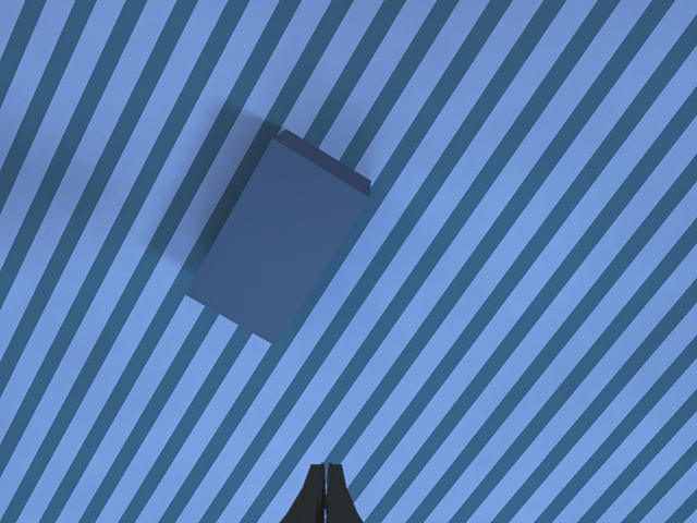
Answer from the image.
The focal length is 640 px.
nearer of the surface at (566, 467) and the block @ (280, 236): The block @ (280, 236).
the block @ (280, 236) → the surface at (566, 467) length: 18.1 centimetres.
depth order the surface at (272, 133) vs the surface at (492, 467) - farther: The surface at (492, 467).
larger camera distance the surface at (631, 111) or the surface at (638, 418): The surface at (638, 418).
viewer distance to the surface at (525, 242): 27.3 centimetres.
the surface at (295, 465) observed depth: 31.1 centimetres.
3D distance between the surface at (272, 133) and the surface at (492, 467): 18.7 centimetres.
